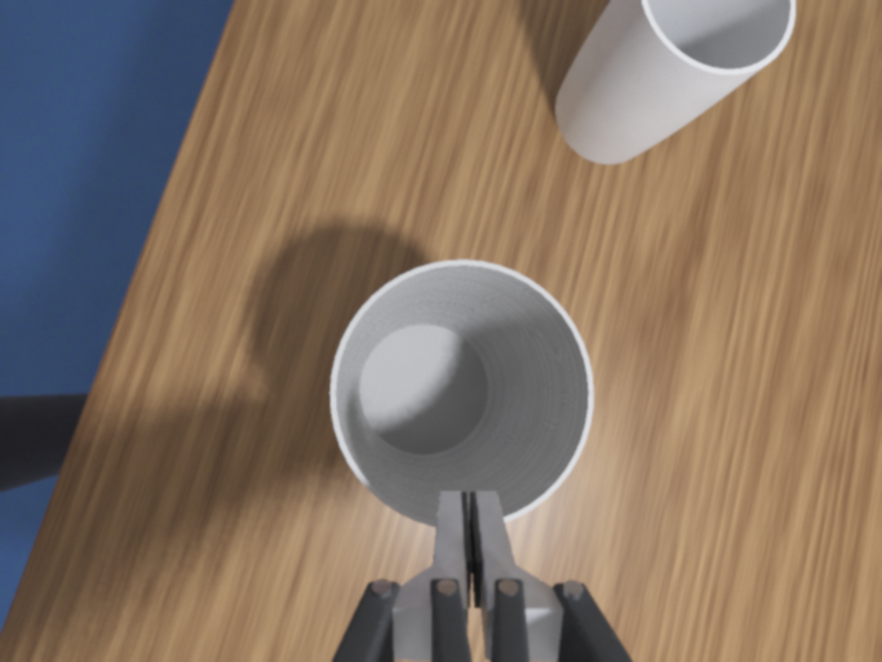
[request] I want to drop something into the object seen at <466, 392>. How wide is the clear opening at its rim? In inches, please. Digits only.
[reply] 3.5
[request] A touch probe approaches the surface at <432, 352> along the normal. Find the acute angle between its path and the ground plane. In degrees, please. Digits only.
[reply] 90
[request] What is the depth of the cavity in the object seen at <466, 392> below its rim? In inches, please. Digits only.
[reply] 4.4
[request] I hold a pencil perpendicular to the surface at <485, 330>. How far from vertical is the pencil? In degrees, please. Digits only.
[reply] 82
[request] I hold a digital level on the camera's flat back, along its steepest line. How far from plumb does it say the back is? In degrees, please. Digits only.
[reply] 79
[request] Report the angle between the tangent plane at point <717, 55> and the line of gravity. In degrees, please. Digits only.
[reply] 1
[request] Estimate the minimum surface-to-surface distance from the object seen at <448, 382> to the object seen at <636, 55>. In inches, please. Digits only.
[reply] 4.7
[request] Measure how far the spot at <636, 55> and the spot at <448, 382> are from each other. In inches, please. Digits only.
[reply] 7.1
